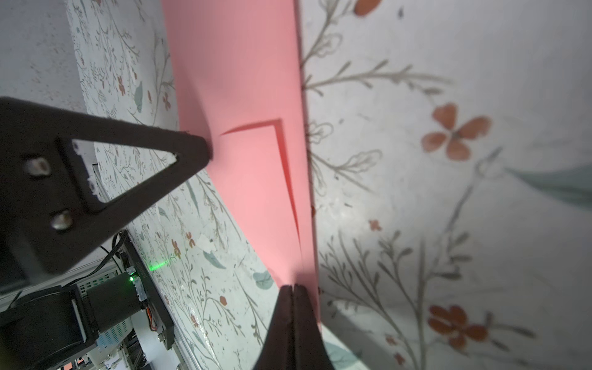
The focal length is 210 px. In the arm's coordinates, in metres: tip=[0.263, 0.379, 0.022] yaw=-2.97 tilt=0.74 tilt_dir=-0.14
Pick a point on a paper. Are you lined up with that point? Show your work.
Paper: at (233, 40)
Where the gripper would land if it went straight down: (299, 291)
Error right in the picture ≈ -0.031 m
Error up in the picture ≈ 0.104 m
Picture right, in the arm's axes = (cos(yaw), sin(yaw)) = (cos(-2.97), sin(-2.97)) = (-0.985, -0.171)
Picture up, in the arm's axes = (-sin(yaw), cos(yaw)) = (0.171, -0.985)
Move = error right · picture right + error up · picture up = -0.031 · (-0.985, -0.171) + 0.104 · (0.171, -0.985) = (0.048, -0.097) m
New position = tip + move = (0.263, 0.379) + (0.048, -0.097) = (0.311, 0.282) m
Distance to move = √(0.048² + (-0.097)²) = 0.108 m
Lined up (within 0.02 m)? 0.108 ≥ 0.02, so no
